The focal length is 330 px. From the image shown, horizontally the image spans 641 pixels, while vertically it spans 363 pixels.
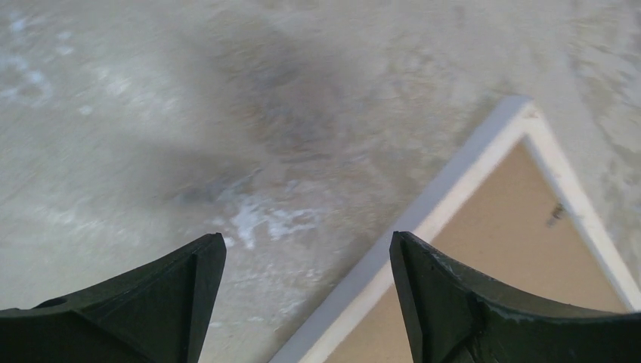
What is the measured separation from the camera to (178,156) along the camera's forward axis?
159mm

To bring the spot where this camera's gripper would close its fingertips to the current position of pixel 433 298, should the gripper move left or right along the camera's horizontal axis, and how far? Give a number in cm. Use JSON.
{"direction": "right", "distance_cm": 4.2}

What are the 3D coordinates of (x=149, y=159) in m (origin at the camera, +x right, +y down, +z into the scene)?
(-0.084, -0.012, 0.155)

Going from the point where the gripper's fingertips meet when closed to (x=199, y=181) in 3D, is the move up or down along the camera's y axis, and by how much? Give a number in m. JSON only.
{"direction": "up", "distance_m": 0.027}

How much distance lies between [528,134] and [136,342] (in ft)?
0.749

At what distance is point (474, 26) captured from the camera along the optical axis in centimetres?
19.3

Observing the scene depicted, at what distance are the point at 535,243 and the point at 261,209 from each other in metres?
0.223

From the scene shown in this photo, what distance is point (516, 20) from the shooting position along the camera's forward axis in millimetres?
201

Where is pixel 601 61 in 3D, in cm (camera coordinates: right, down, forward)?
(20.0, -8.9, 23.3)

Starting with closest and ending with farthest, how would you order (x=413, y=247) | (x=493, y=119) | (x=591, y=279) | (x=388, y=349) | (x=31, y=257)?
(x=413, y=247) → (x=31, y=257) → (x=493, y=119) → (x=388, y=349) → (x=591, y=279)

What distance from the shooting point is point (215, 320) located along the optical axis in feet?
0.616

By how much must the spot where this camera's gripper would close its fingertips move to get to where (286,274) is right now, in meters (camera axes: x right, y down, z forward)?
(-0.015, 0.029, 0.047)

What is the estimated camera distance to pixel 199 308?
119mm

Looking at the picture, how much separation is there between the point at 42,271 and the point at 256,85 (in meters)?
0.136

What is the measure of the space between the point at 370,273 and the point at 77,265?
0.517 ft

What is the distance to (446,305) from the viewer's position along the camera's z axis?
3.60 inches

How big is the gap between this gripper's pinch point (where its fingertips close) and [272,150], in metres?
0.054

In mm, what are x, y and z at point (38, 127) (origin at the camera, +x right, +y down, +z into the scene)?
(-123, -25, 138)

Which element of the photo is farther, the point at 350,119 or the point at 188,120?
the point at 350,119

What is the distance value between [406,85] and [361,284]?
0.123 meters

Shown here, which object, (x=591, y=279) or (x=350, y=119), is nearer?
(x=350, y=119)

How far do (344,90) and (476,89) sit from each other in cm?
9.0

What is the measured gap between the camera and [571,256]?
0.280m

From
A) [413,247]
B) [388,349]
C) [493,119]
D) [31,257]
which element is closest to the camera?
[413,247]

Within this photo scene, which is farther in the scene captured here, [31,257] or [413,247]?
[31,257]

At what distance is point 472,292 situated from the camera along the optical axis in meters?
0.080

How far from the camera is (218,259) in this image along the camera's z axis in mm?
139
